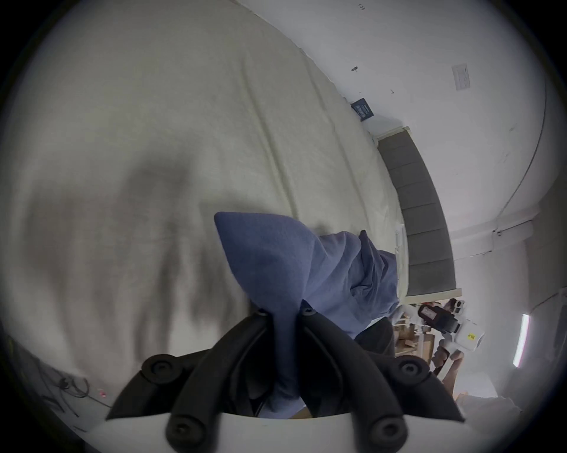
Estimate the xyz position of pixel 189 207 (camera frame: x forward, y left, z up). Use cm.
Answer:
(12.1, 7.6, 1.6)

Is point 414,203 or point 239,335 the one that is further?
point 414,203

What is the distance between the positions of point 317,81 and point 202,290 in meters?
0.70

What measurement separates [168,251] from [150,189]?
0.160 ft

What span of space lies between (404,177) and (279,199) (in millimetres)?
1057

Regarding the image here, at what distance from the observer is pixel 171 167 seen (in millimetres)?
111

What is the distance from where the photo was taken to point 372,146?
2.422 ft

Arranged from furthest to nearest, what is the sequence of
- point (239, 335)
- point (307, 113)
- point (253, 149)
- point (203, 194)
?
point (307, 113), point (253, 149), point (203, 194), point (239, 335)

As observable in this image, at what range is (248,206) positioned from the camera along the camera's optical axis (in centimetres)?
15.9

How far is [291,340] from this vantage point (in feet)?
0.26

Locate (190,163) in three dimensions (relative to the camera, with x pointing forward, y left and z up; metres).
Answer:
(0.123, 0.080, 0.055)

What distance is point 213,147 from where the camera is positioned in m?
0.14

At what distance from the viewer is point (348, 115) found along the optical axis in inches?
22.77

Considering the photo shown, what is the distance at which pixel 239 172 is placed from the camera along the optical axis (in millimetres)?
157

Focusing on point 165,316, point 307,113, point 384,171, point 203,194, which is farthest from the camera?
point 384,171

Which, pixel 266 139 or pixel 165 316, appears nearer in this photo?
pixel 165 316

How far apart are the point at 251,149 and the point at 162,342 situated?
202 millimetres

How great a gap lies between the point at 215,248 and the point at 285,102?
10.61 inches

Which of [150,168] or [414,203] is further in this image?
[414,203]

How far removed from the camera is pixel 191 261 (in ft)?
0.38

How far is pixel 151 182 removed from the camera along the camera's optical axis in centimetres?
9.9

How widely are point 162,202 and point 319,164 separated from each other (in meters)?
0.24

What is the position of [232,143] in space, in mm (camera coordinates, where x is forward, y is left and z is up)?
(156, 54, 87)
